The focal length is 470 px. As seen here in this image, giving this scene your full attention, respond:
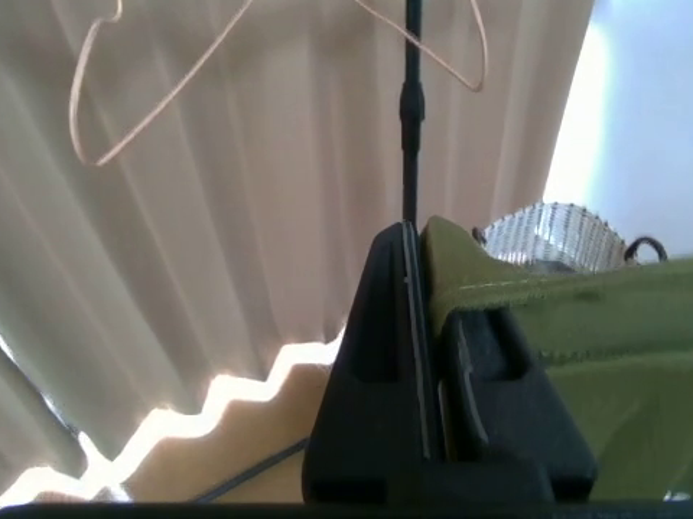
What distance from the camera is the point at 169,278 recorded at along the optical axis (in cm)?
96.6

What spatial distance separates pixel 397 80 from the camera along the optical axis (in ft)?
3.139

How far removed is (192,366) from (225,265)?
0.284m

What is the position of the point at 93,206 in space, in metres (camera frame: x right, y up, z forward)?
(-0.413, 0.087, 0.804)

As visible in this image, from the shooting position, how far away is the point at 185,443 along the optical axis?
3.785 feet

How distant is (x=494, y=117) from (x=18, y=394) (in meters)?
1.177

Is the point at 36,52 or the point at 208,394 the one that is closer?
the point at 36,52

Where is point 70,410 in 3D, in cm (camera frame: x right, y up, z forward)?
(-56.1, -30.8, 100.2)

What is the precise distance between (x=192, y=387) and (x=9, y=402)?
341 mm

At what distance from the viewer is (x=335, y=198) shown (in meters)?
1.040

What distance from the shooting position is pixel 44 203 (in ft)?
2.559

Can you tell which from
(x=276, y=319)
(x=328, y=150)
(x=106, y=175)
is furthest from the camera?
(x=276, y=319)

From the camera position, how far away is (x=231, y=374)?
1.190m

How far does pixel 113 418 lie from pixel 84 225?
495 mm

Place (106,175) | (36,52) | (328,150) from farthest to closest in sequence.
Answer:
1. (328,150)
2. (106,175)
3. (36,52)

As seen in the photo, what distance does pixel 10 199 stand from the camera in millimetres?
765

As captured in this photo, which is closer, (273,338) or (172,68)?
(172,68)

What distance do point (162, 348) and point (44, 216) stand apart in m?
0.356

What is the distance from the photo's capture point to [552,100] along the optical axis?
1.221 metres

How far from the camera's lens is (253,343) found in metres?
1.148

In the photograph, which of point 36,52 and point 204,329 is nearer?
point 36,52

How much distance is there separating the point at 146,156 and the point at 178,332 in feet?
1.308

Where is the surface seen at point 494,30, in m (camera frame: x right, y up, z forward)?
(0.327, 0.506, 1.009)
